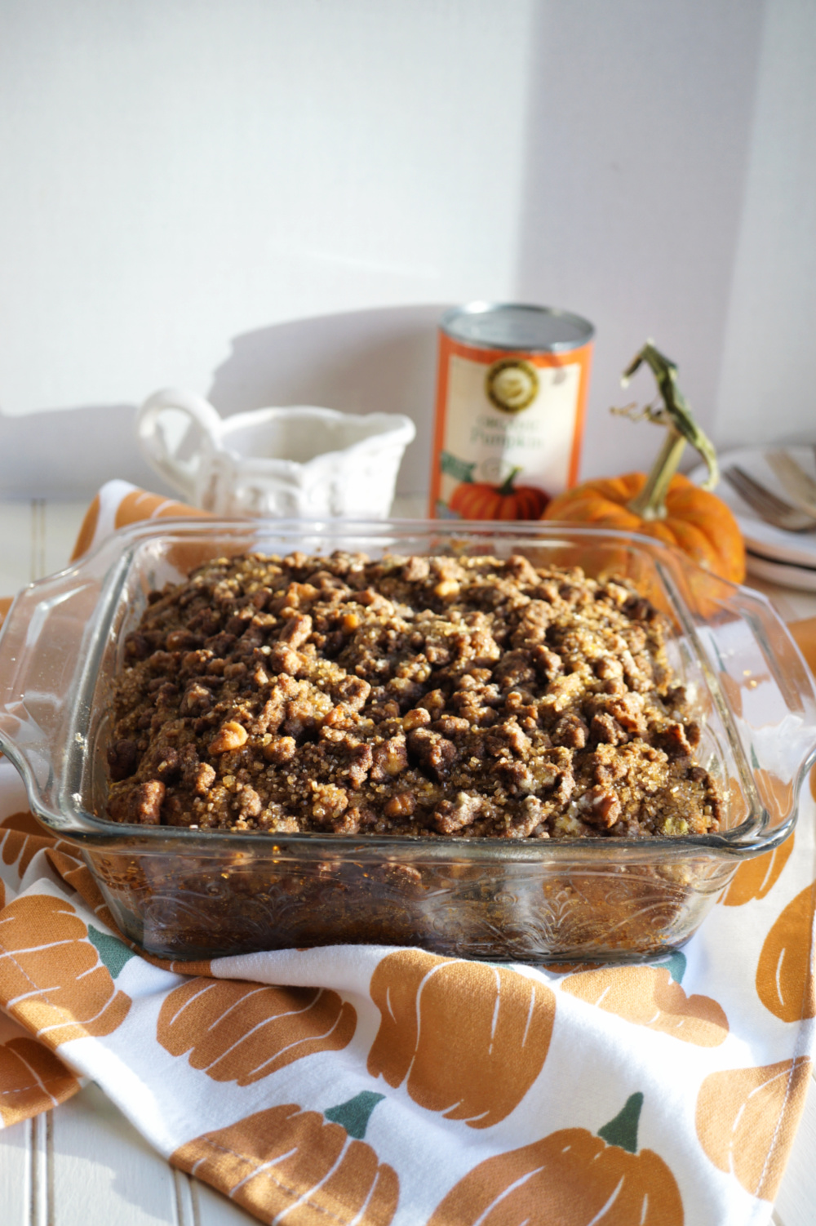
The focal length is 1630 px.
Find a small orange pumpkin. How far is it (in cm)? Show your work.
Location: (664, 490)
Edges: (625, 371), (735, 583)
Size in the image = sqrt((735 - 625)^2 + (583 - 371)^2) = 239 px
Actual size: about 11.4 cm
Distance = focal length * actual size / size in the image = 1630 * 11.4 / 239 = 77.7 cm
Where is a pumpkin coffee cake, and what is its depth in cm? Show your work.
Location: (407, 704)
Edges: (117, 689), (696, 723)
Size in the image = sqrt((696 - 117)^2 + (723 - 689)^2) = 580 px
Actual size: about 21.0 cm
Distance = focal length * actual size / size in the image = 1630 * 21.0 / 580 = 59.0 cm
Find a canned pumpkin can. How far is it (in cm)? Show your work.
Location: (507, 408)
Edges: (485, 519), (527, 305)
Size in the image = sqrt((527 - 485)^2 + (519 - 305)^2) = 218 px
Actual size: about 10.5 cm
Distance = focal length * actual size / size in the image = 1630 * 10.5 / 218 = 78.5 cm
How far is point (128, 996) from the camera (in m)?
0.564
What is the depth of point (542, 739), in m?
0.583
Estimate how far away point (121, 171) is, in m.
0.788
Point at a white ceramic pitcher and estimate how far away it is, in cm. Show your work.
Location: (276, 456)
Edges: (139, 441), (396, 471)
Size in the image = sqrt((396 - 139)^2 + (471 - 441)^2) = 259 px
Actual size: about 12.1 cm
Distance = focal length * actual size / size in the image = 1630 * 12.1 / 259 = 76.2 cm
